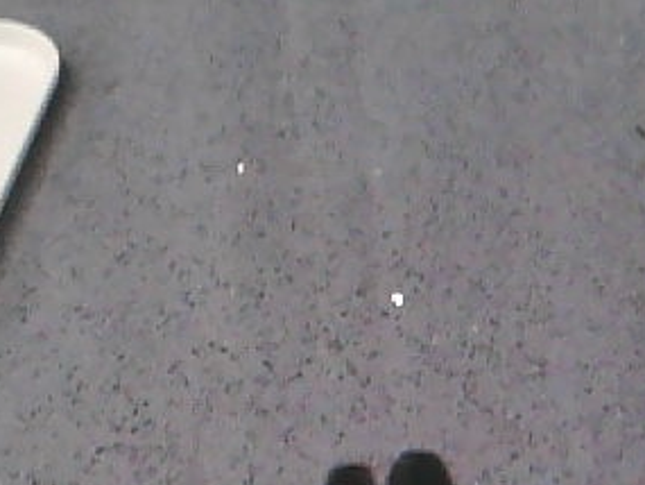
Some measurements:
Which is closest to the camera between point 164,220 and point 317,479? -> point 317,479
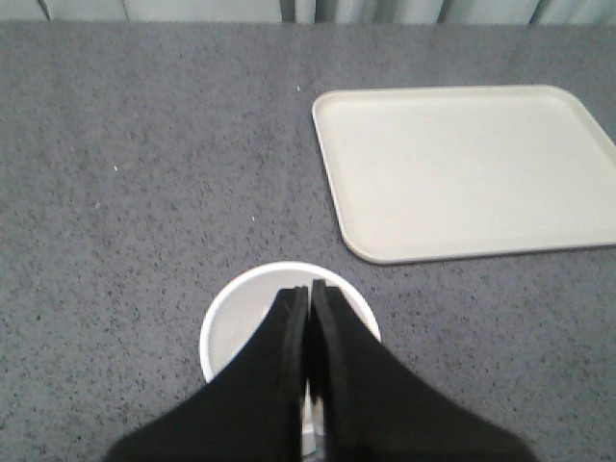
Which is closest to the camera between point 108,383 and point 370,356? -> point 370,356
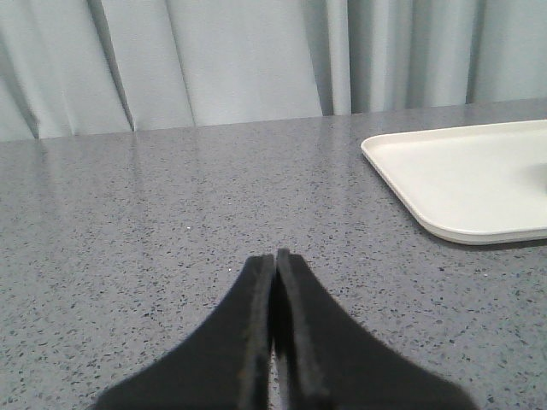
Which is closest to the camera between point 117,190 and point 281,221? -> point 281,221
